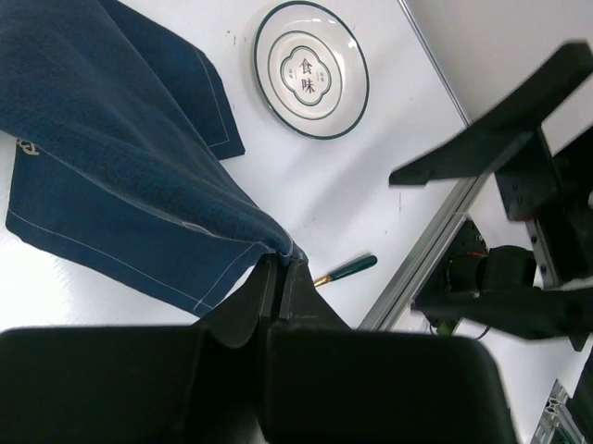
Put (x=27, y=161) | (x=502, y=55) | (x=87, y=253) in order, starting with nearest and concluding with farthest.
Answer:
(x=27, y=161) → (x=87, y=253) → (x=502, y=55)

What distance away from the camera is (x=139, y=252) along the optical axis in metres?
0.37

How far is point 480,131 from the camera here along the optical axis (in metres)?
0.22

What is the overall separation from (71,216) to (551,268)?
0.39 m

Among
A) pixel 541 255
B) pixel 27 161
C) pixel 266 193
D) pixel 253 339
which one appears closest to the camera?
pixel 253 339

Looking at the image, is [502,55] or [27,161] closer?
[27,161]

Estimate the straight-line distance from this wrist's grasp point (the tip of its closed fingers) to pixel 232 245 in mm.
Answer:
270

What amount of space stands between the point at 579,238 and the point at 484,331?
54.2cm

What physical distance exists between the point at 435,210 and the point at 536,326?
44.3cm

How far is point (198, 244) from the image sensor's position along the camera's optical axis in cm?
39.9

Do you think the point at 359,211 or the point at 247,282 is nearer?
the point at 247,282

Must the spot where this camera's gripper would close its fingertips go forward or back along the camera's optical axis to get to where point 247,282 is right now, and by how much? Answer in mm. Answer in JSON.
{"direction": "back", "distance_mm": 37}

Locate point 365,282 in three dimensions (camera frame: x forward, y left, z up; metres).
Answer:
(0.539, -0.102, -0.085)

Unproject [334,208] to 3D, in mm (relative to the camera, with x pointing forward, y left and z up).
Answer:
(509, -52, 24)

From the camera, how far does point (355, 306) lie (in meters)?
0.53

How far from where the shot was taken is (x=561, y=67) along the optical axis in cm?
18.7

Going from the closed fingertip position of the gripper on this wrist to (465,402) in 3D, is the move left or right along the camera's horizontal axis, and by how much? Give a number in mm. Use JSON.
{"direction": "right", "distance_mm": 20}

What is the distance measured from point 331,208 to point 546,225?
0.30 meters

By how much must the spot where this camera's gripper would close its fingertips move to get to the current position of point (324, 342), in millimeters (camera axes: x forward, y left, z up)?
(-116, -9, 6)

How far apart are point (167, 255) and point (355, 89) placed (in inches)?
13.72

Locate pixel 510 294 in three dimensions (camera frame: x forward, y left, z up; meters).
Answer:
(0.192, -0.114, -0.037)

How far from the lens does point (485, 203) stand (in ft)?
2.24

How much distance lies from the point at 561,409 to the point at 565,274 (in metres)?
0.87

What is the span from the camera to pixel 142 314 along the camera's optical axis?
378 mm

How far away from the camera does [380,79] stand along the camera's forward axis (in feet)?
1.82

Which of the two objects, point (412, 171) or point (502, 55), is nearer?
point (412, 171)

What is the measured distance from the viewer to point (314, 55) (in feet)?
1.61
